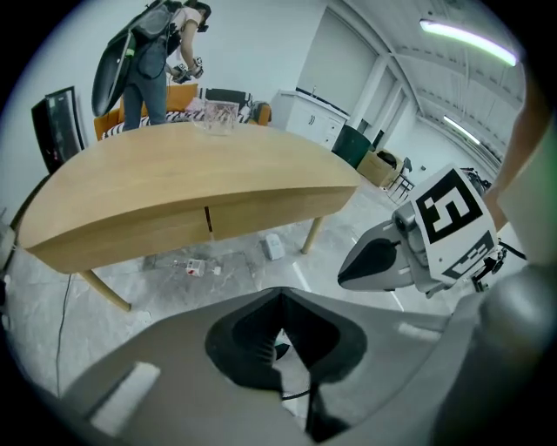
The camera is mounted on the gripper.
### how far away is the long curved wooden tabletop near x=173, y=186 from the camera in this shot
5.1 in

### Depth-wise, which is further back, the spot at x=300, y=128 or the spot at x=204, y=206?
The spot at x=300, y=128

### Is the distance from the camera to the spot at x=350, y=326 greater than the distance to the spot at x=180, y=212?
No

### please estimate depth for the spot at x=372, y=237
6.3 in

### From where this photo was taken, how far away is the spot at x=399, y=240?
4.8 in

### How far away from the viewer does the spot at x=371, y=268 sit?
5.8 in

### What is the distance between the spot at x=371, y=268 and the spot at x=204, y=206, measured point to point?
8.8 in

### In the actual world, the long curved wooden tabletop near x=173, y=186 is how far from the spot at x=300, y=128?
73.1 in

